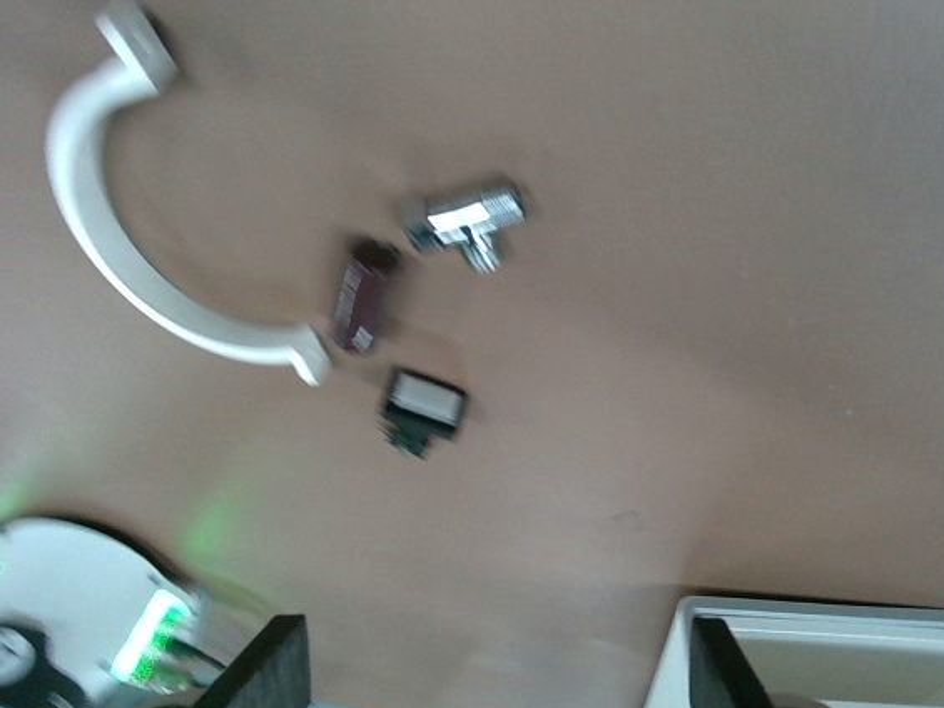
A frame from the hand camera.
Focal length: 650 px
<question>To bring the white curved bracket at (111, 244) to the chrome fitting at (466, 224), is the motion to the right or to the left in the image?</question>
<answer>right</answer>
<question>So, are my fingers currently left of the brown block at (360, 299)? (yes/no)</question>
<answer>no</answer>
